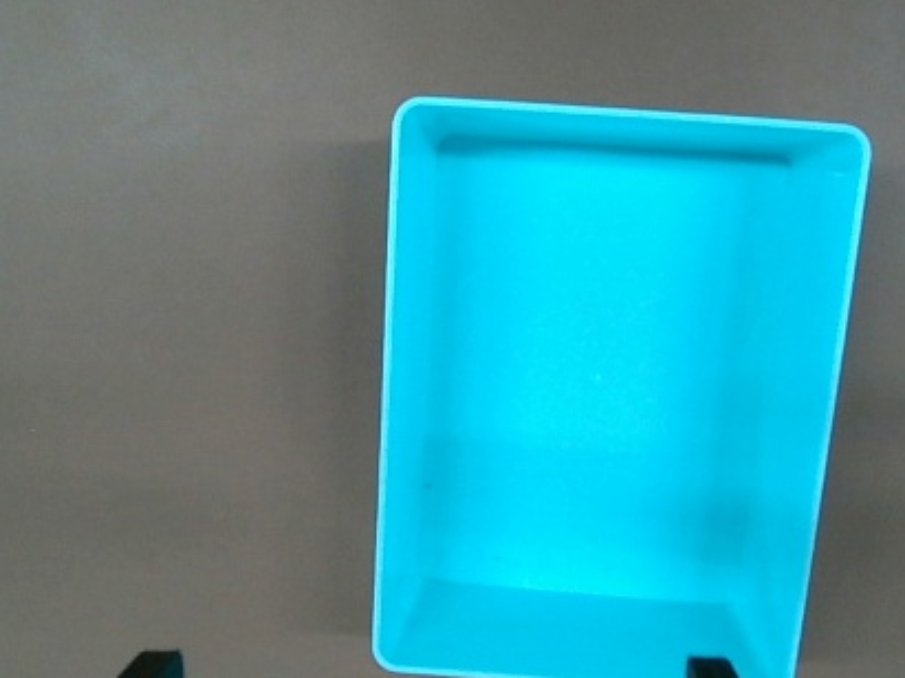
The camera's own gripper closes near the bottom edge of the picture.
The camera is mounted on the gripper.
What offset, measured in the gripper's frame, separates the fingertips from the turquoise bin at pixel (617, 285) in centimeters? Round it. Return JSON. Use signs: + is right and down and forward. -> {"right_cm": 9, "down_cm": -7, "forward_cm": 39}
